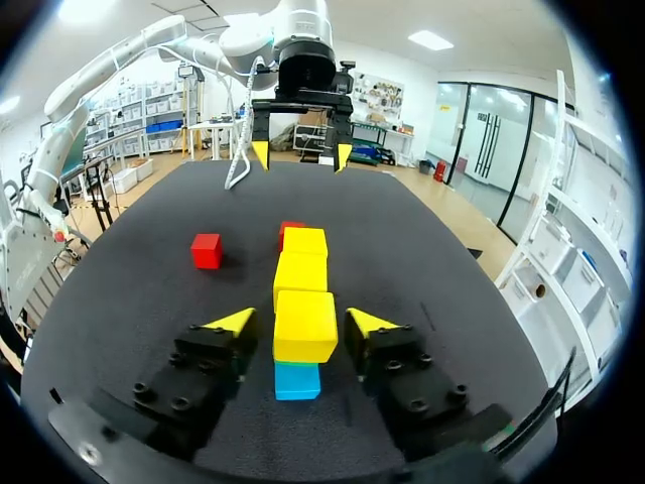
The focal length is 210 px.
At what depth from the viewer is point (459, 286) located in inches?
9.67

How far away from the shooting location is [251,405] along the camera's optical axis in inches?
4.63

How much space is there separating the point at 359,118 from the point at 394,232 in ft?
14.643

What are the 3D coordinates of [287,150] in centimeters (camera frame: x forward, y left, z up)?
(395.9, 39.8, 164.7)

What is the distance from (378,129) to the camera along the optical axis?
3838 mm

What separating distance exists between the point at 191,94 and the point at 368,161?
378.1 cm

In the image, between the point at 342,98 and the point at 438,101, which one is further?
the point at 438,101

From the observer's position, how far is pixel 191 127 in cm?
184.8

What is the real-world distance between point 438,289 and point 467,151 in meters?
4.413

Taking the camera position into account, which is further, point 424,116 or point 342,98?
point 424,116

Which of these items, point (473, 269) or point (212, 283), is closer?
point (212, 283)

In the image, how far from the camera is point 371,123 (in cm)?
398.4

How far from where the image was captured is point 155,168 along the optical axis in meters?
2.698

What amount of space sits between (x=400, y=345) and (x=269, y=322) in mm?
147

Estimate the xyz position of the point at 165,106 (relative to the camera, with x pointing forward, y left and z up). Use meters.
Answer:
(2.973, 2.847, 2.567)

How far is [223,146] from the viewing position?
348.7cm

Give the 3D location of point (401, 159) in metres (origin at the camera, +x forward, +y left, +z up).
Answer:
(4.271, -2.110, 1.683)

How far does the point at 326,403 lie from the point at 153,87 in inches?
200.98

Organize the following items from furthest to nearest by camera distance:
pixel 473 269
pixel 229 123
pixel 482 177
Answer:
pixel 482 177
pixel 229 123
pixel 473 269

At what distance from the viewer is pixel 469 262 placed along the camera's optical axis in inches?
11.63

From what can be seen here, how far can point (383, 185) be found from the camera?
0.547 metres

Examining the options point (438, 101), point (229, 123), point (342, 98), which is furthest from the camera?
point (438, 101)

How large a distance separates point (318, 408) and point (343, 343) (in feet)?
0.222
